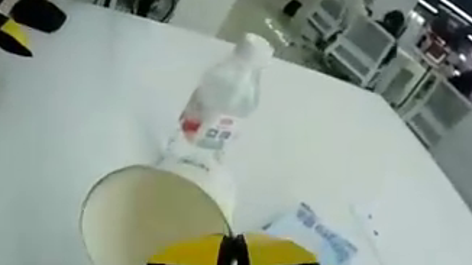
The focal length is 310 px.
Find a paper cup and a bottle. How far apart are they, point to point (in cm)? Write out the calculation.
Paper cup: at (144, 209), depth ≈ 12.0 cm
Bottle: at (223, 99), depth ≈ 27.3 cm
Gap across the image ≈ 5.7 cm
Depth gap = 27.3 − 12.0 = 15.3 cm
Total distance = √(gap across the image² + depth gap²) = √(5.7² + 15.3²) = 16.3 cm
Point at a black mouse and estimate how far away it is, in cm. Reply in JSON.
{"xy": [34, 12], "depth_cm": 40.8}
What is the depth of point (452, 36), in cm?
307.8
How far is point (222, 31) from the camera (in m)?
2.999
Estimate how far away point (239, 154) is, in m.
0.426
